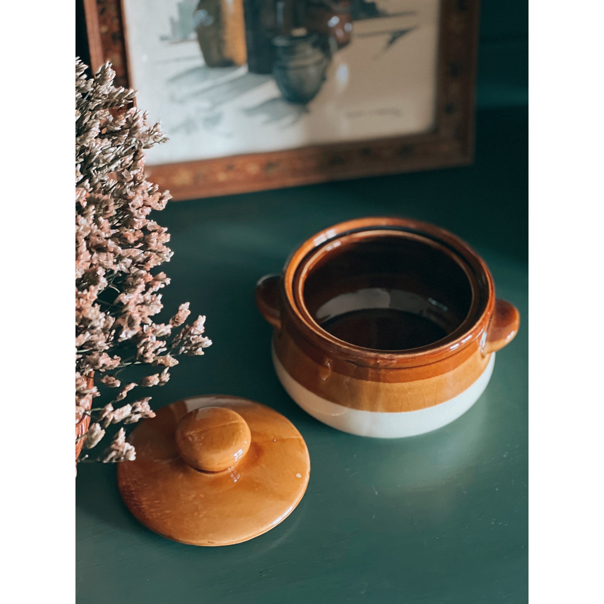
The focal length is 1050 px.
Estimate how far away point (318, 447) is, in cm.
59.9
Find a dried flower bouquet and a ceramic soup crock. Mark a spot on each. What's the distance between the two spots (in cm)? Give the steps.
Dried flower bouquet: at (118, 264), depth ~ 49.8 cm
Ceramic soup crock: at (384, 326), depth ~ 65.1 cm
Gap across the image ~ 14.3 cm
Depth gap = 65.1 - 49.8 = 15.3 cm
Distance = sqrt(gap across the image**2 + depth gap**2) = sqrt(14.3**2 + 15.3**2) = 20.9 cm
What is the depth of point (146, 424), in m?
0.586
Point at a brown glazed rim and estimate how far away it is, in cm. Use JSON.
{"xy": [388, 229], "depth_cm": 64.1}
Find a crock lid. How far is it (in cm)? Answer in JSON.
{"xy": [214, 471], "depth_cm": 55.6}
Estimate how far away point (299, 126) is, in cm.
74.6
